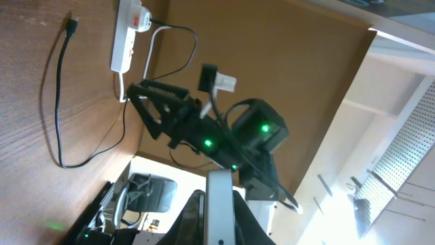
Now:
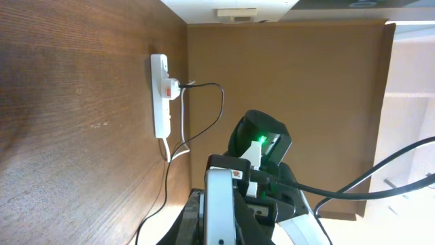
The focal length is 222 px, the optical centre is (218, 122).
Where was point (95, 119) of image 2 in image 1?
[28, 10]
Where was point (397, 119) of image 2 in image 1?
[346, 126]
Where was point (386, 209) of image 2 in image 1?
[312, 199]
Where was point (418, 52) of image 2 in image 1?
[382, 71]
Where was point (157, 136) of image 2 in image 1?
[113, 68]
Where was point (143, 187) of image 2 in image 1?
[82, 117]
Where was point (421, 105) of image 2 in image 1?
[368, 118]
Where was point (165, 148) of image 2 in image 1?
[119, 84]
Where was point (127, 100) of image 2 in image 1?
[81, 9]
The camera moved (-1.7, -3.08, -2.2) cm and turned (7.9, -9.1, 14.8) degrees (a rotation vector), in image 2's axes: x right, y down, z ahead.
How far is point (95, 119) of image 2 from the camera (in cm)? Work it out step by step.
Same point in image 1: (28, 10)
Lens distortion: small
Corrected for the turn = (28, 10) rotated by (-7.9, 9.1, -14.8) degrees = (73, 95)
Shift in y = 95 - 119 = -24 px
Pixels from centre = 95 - 122 = -27 px
Depth = (focal length · move down - pixels from centre · move ahead) / shift = (222 · (-3.08) - (-27) · (-2.2)) / (-24) = (-683.76 - 59.4) / (-24) = -743.16 / (-24) = 31.0 cm
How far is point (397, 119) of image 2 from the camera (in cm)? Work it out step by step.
Same point in image 1: (346, 126)
Lens distortion: small
Corrected for the turn = (346, 126) rotated by (-7.9, 9.1, -14.8) degrees = (399, 117)
Shift in x = 399 - 397 = 2 px, too small to triangulate
Depth by eye ≈ 231.8 cm
